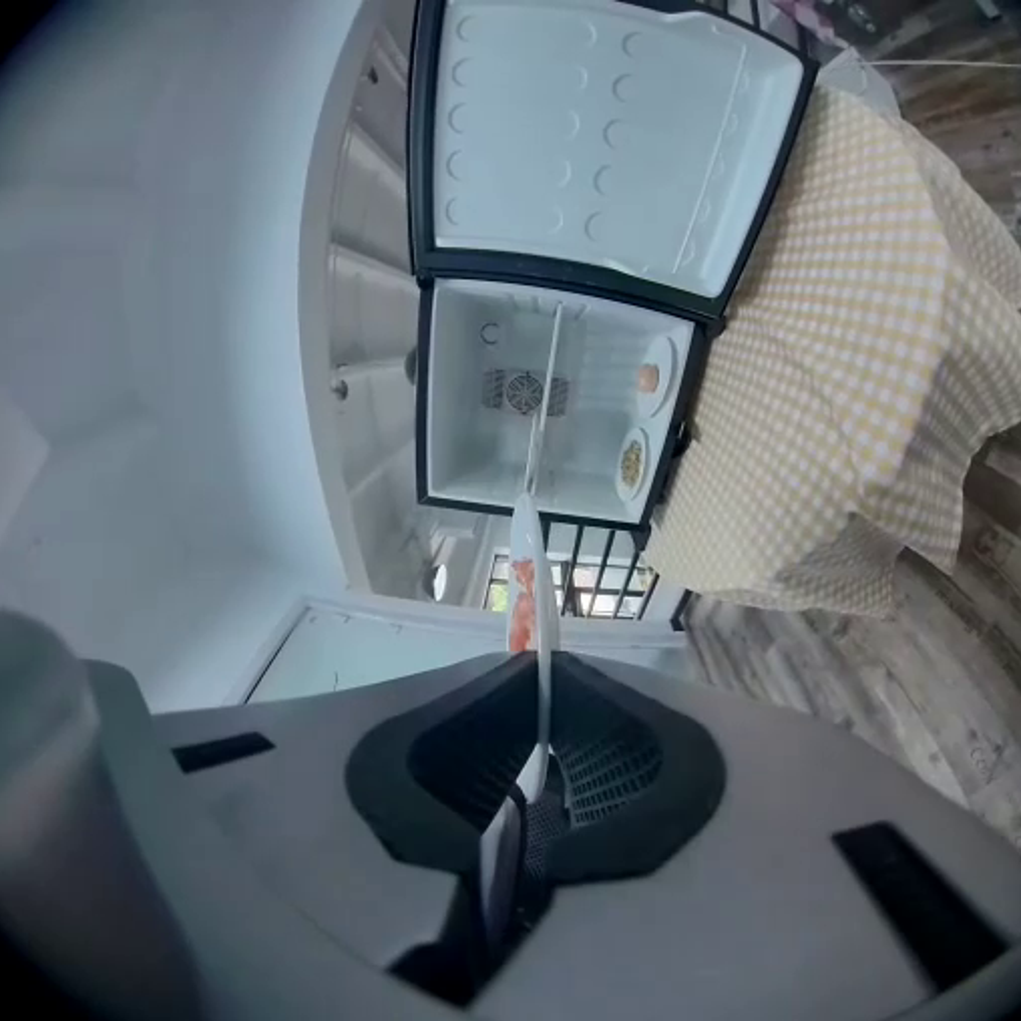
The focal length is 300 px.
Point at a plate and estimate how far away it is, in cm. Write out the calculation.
Location: (638, 435)
Opposite edges: (624, 501), (641, 431)
Span in pixels = √((641 − 624)² + (501 − 431)²) = 72 px
Actual span ≈ 15.0 cm
Distance from the camera = focal length × actual span / span in pixels = 300 × 15.0 / 72 = 62.5 cm
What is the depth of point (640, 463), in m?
0.577
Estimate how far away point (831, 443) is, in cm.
22.9
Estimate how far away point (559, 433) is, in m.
0.720
